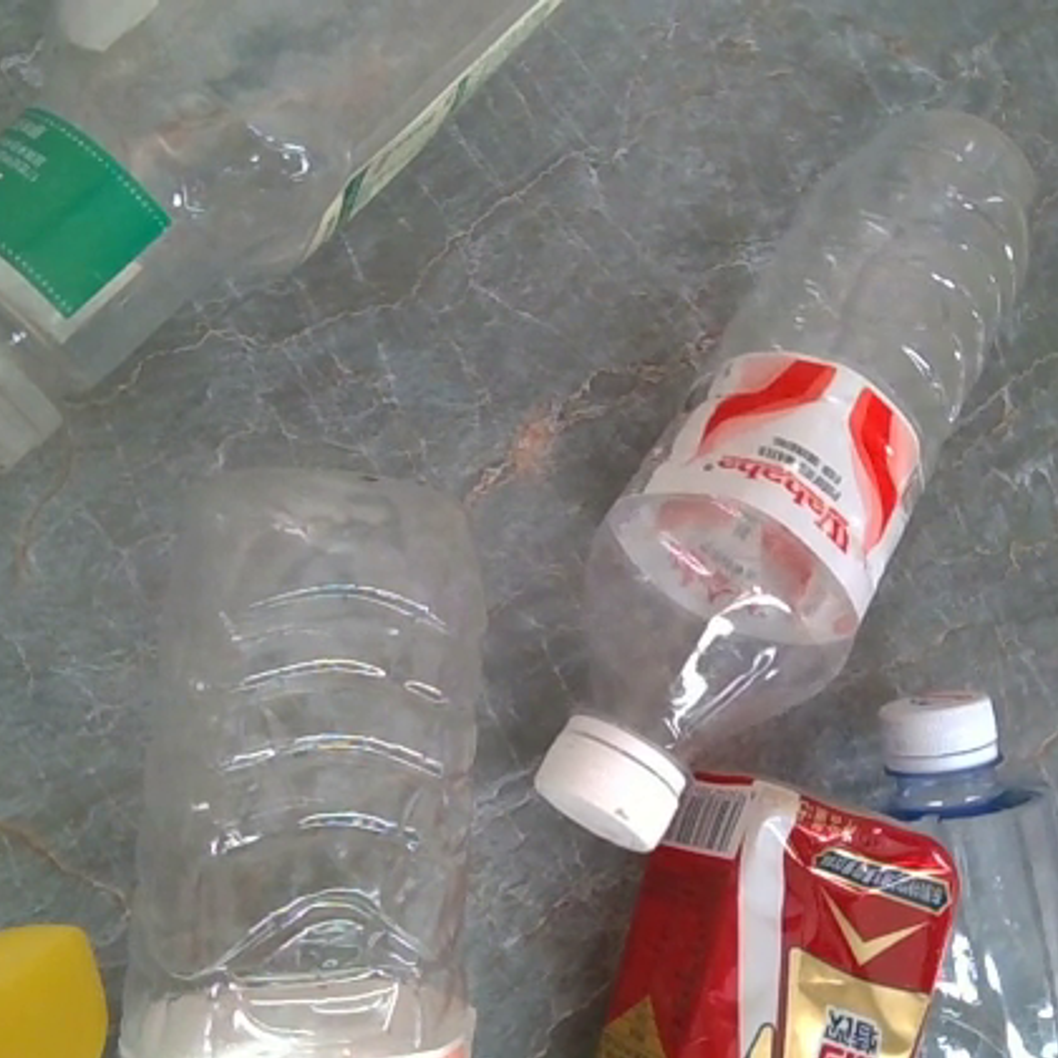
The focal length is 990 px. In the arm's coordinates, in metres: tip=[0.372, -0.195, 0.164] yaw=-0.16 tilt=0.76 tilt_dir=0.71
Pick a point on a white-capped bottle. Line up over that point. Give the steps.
White-capped bottle: pixel (736, 565)
Going straight down, the gripper lands at: (320, 858)
Offset right in the image ≈ 0.097 m
Offset up in the image ≈ 0.058 m
Image right, in the arm's axes = (cos(yaw), sin(yaw)) = (cos(-0.16), sin(-0.16)) = (0.987, -0.159)
Image up, in the arm's axes = (-sin(yaw), cos(yaw)) = (0.159, 0.987)
Move = offset right × image right + offset up × image up = 0.097 × (0.987, -0.159) + 0.058 × (0.159, 0.987) = (0.105, 0.042) m
New position = tip + move = (0.372, -0.195) + (0.105, 0.042) = (0.477, -0.153) m
Distance to move = √(0.105² + 0.042²) = 0.113 m
Lined up already (within 0.02 m)? 0.113 ≥ 0.02, so no
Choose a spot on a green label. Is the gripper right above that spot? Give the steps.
Green label: pixel (44, 195)
Going straight down, the gripper lands at: (320, 858)
Offset right in the image ≈ -0.047 m
Offset up in the image ≈ 0.114 m
Image right, in the arm's axes = (cos(yaw), sin(yaw)) = (cos(-0.16), sin(-0.16)) = (0.987, -0.159)
Image up, in the arm's axes = (-sin(yaw), cos(yaw)) = (0.159, 0.987)
Move = offset right × image right + offset up × image up = -0.047 × (0.987, -0.159) + 0.114 × (0.159, 0.987) = (-0.028, 0.120) m
New position = tip + move = (0.372, -0.195) + (-0.028, 0.120) = (0.344, -0.075) m
Distance to move = √((-0.028)² + 0.120²) = 0.123 m
Lined up (within 0.02 m)? 0.123 ≥ 0.02, so no
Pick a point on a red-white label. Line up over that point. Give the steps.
Red-white label: pixel (794, 434)
Going straight down, the gripper lands at: (320, 858)
Offset right in the image ≈ 0.106 m
Offset up in the image ≈ 0.088 m
Image right, in the arm's axes = (cos(yaw), sin(yaw)) = (cos(-0.16), sin(-0.16)) = (0.987, -0.159)
Image up, in the arm's axes = (-sin(yaw), cos(yaw)) = (0.159, 0.987)
Move = offset right × image right + offset up × image up = 0.106 × (0.987, -0.159) + 0.088 × (0.159, 0.987) = (0.119, 0.070) m
New position = tip + move = (0.372, -0.195) + (0.119, 0.070) = (0.491, -0.125) m
Distance to move = √(0.119² + 0.070²) = 0.138 m
Lined up already (within 0.02 m)? 0.138 ≥ 0.02, so no
